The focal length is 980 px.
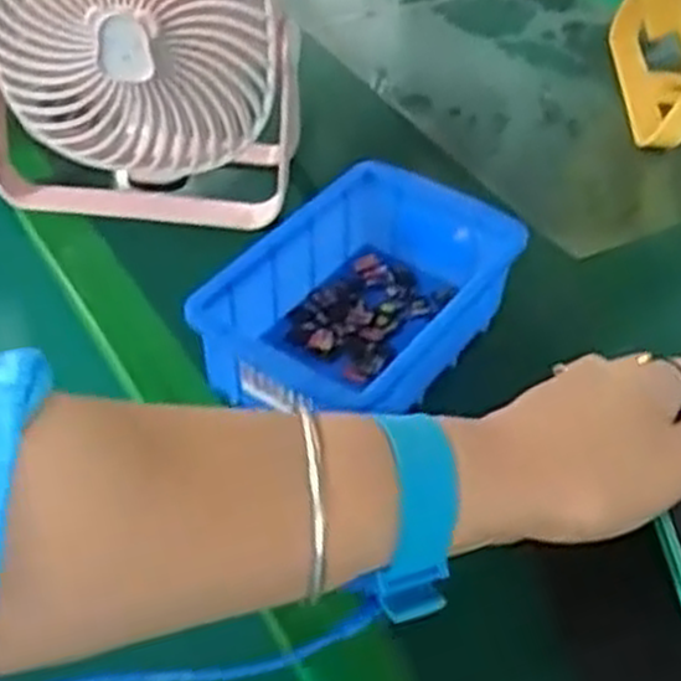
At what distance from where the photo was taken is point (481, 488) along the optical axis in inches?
12.86

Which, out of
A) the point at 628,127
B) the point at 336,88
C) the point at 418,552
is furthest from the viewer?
the point at 336,88

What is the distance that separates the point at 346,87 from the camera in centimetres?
70.8

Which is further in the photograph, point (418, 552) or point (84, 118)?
point (84, 118)

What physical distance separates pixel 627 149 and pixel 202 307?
325 mm

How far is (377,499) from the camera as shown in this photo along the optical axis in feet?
1.051

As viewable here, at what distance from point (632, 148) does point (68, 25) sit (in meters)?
0.344

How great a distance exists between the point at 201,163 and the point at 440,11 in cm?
29.4

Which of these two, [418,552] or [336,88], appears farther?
[336,88]

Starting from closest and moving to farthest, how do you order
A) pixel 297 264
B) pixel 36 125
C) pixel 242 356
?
1. pixel 242 356
2. pixel 297 264
3. pixel 36 125

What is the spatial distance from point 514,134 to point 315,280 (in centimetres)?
21.3

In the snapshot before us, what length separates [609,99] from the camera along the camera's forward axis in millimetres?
634

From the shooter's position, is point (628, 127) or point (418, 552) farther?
point (628, 127)

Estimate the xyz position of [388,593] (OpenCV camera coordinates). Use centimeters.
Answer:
(1.6, 8.2, 32.0)

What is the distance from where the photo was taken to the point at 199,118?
1.692ft

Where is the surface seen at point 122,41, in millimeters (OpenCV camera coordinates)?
(-106, -146, 469)

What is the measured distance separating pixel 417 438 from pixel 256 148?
29.2 centimetres

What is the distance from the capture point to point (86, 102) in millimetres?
505

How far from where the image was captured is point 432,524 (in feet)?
1.058

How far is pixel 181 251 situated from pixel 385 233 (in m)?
0.116

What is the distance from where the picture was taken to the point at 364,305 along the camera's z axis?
1.584 feet

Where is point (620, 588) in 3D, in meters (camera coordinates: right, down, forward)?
(0.102, 0.090, 0.360)

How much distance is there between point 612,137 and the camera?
2.011ft
